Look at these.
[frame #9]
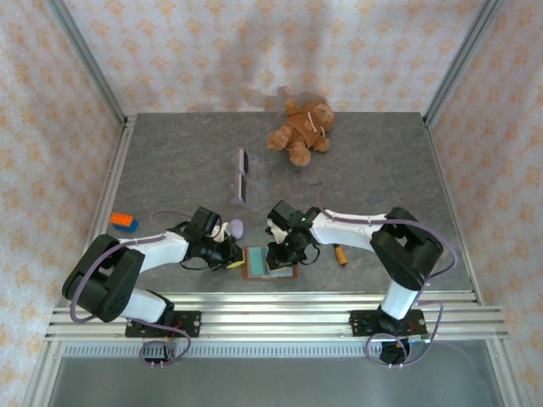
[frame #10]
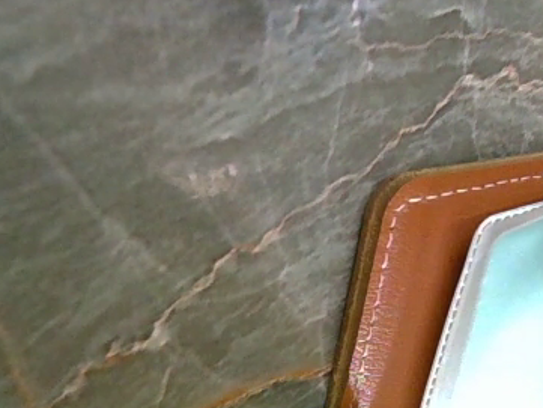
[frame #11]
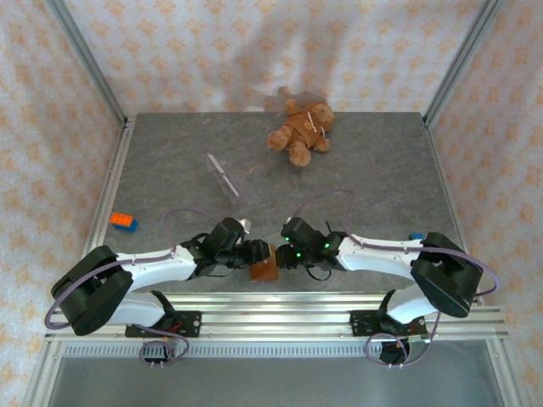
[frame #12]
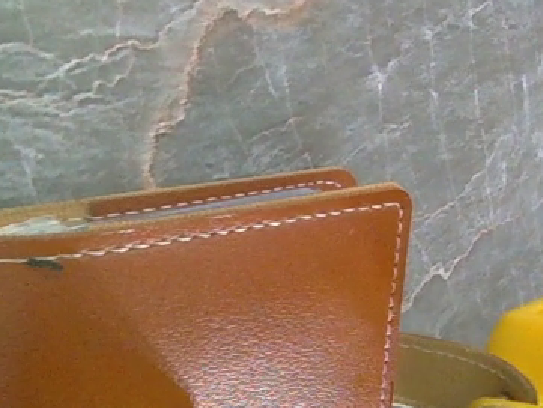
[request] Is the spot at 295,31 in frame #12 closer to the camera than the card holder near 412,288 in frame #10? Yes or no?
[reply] no
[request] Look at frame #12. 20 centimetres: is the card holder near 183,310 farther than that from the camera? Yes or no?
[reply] no
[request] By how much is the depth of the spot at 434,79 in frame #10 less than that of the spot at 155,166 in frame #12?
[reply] 3.3 centimetres
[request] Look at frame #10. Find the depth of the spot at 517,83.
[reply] 8.3 centimetres
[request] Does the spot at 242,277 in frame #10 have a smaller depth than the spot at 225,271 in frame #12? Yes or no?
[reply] yes
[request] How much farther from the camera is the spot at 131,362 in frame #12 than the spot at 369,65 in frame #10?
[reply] 2.1 centimetres
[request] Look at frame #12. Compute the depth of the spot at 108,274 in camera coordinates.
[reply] 8.1 centimetres
